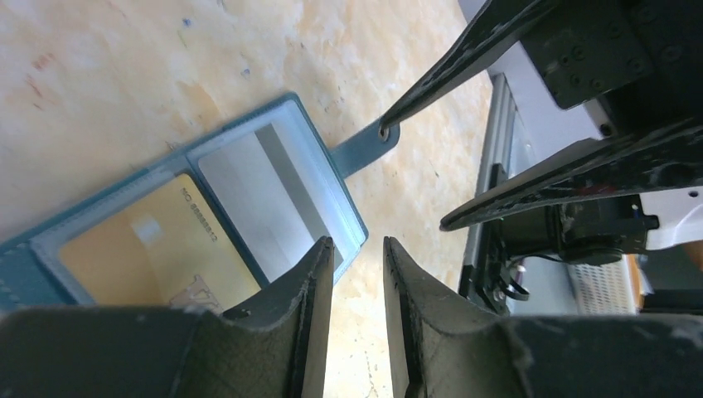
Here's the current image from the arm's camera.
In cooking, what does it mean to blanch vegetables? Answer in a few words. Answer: Boil briefly, then chill quickly
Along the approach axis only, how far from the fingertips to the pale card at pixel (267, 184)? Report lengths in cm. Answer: 3.4 cm
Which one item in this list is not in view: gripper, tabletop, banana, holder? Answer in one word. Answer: Banana
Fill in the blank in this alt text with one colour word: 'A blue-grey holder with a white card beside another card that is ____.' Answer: Gold
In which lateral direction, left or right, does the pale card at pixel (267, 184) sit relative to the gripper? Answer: left
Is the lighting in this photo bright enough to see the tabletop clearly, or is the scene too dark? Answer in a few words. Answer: Bright enough
